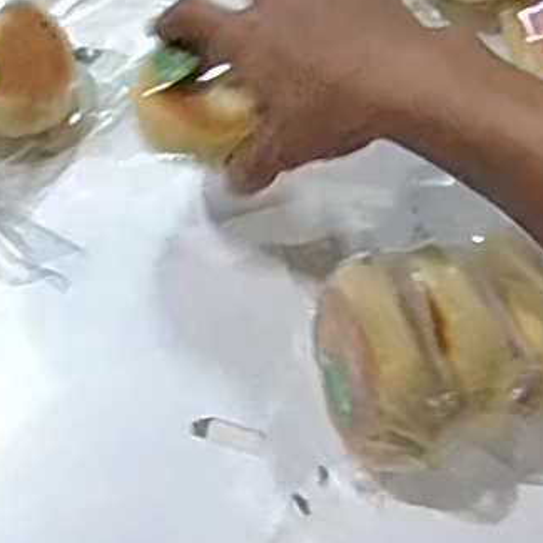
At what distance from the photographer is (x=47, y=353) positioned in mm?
511

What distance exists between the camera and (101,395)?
1.642 feet

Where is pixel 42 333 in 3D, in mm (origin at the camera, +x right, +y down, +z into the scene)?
(-125, 34, 516)

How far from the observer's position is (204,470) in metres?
0.48

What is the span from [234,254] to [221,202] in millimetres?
33

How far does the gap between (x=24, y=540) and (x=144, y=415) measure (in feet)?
0.28

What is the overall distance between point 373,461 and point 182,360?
4.52 inches

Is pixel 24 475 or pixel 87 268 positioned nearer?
pixel 24 475

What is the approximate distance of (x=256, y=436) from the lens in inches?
19.13

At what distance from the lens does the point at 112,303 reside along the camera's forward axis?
1.716ft

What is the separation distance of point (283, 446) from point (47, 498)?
12.2 centimetres

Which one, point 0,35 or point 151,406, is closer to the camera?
point 151,406

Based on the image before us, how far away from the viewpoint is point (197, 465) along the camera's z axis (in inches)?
18.95

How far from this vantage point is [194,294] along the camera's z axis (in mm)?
522

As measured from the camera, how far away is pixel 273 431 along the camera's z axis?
0.49 metres

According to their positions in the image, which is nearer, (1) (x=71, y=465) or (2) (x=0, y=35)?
(1) (x=71, y=465)

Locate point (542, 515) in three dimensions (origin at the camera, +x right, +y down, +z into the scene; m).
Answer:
(0.135, 0.122, 0.467)

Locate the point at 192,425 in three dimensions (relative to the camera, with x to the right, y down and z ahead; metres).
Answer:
(-0.041, 0.080, 0.489)

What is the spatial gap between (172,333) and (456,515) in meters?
0.18

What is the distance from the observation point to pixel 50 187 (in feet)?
1.81

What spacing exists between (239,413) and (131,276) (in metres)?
0.10
